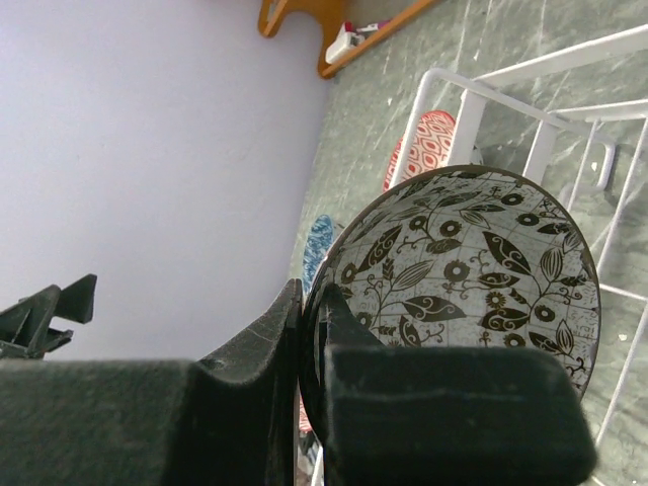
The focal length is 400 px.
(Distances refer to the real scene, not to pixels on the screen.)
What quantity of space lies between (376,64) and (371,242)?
0.56 meters

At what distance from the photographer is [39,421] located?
0.03m

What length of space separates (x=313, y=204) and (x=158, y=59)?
0.41m

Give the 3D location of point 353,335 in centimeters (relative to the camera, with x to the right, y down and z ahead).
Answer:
(0.5, 2.2, 9.0)

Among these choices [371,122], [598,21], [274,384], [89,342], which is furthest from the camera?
[89,342]

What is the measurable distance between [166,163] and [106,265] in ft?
0.80

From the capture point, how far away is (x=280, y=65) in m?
0.84

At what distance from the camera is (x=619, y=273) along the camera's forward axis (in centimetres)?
22.9

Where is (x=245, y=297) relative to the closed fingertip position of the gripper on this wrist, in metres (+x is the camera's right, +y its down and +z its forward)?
(-0.196, 0.115, 0.770)

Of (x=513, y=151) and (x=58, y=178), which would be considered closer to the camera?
(x=513, y=151)

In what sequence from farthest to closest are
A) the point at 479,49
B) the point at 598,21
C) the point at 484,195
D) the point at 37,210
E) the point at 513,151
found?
the point at 37,210, the point at 479,49, the point at 513,151, the point at 598,21, the point at 484,195

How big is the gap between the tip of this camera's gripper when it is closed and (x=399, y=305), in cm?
3.8

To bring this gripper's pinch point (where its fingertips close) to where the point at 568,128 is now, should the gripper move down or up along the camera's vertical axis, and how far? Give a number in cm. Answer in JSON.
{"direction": "up", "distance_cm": 8.3}

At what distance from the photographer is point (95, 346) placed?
837mm

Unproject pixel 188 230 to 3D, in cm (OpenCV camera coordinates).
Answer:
(-30.6, -2.1, 85.2)

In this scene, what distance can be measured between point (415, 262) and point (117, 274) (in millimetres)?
817

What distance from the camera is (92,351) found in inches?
32.98

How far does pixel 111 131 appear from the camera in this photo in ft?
2.53

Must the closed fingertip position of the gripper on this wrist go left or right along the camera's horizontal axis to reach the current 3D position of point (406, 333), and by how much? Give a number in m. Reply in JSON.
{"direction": "right", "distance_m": 0.035}

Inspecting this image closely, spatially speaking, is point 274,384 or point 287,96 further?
point 287,96

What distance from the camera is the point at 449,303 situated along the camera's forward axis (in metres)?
0.17

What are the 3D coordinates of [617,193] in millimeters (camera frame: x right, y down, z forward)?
(173, -28, 238)

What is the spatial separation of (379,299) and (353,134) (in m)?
0.55

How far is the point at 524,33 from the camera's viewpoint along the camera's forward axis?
0.34 metres

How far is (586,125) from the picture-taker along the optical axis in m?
0.26

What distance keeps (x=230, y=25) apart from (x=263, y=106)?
16.8 cm

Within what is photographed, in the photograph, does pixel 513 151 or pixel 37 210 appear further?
pixel 37 210
